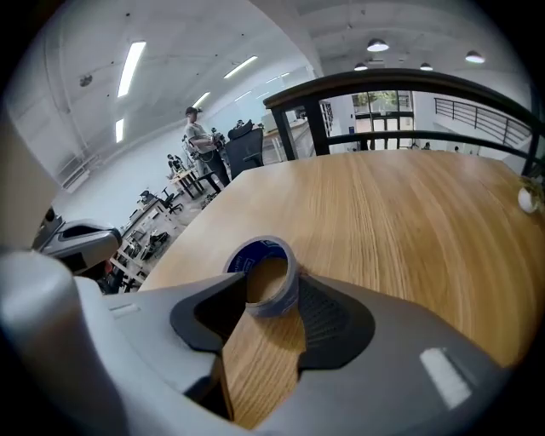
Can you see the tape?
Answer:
Yep
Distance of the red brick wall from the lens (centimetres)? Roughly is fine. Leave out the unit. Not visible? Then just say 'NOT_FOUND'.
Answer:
NOT_FOUND
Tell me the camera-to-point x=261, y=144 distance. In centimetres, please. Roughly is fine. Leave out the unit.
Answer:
129
